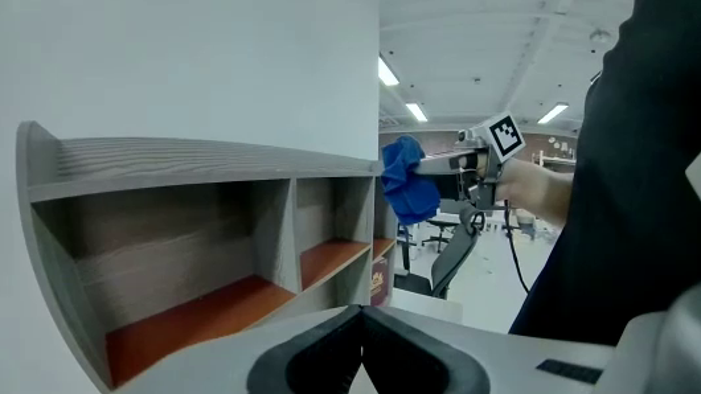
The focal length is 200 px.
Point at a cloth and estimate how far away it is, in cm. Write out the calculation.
Pixel: (413, 196)
Edges: (392, 142), (421, 221)
Size in pixels = √((421 - 392)² + (221 - 142)²) = 84 px
Actual size ≈ 14.2 cm
Distance = focal length × actual size / size in pixels = 200 × 14.2 / 84 = 33.8 cm
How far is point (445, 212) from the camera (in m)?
2.823
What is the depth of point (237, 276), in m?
0.351
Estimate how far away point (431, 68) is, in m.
2.563
